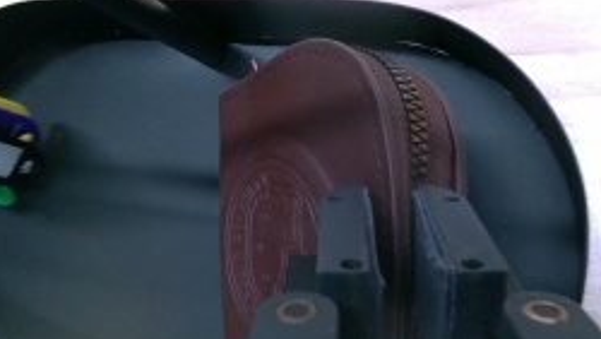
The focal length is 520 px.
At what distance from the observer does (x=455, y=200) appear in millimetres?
98

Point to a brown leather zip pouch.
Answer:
(316, 162)

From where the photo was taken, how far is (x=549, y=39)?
0.163 m

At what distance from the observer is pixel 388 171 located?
10.9 centimetres

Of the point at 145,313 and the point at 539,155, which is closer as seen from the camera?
the point at 539,155

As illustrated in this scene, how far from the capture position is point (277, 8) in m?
0.182

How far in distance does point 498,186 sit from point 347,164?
0.061m

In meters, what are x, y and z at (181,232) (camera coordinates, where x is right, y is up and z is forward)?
(-0.046, -0.025, 0.210)

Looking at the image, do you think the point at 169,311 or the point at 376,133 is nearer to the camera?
the point at 376,133

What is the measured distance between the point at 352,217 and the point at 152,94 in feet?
0.521

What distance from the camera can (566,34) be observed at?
161 mm

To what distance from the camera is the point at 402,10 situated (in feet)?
0.524

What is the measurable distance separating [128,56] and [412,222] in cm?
18.0

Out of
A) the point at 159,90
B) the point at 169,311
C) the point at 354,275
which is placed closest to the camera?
the point at 354,275

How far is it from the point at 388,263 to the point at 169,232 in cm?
13.1

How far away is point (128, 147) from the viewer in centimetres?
23.0

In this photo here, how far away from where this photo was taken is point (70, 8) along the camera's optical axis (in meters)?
0.234

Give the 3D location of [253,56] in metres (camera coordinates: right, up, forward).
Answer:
(-0.018, 0.044, 0.210)
